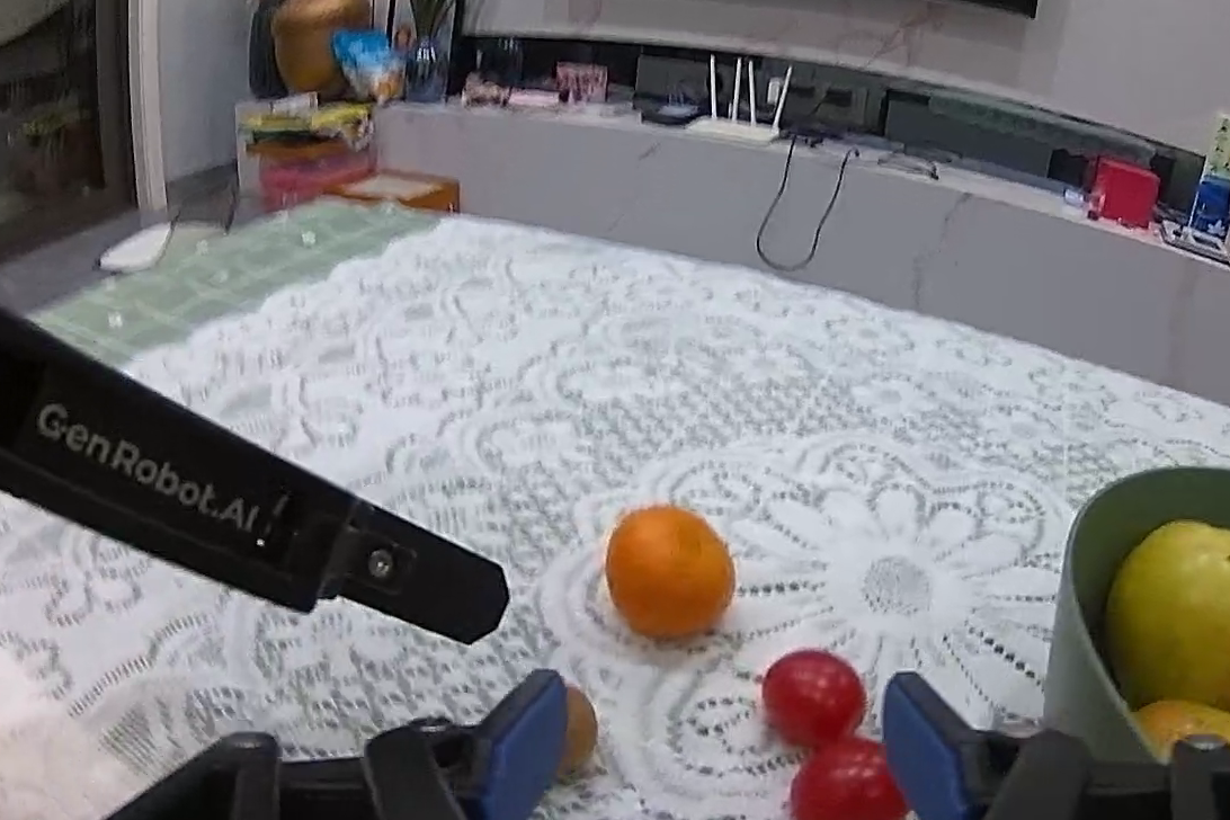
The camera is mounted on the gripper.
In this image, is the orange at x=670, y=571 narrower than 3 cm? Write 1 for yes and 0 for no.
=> 0
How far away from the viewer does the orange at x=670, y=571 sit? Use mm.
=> 270
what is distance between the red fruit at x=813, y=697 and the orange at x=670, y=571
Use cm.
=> 6.2
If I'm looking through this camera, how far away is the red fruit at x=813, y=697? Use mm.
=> 242
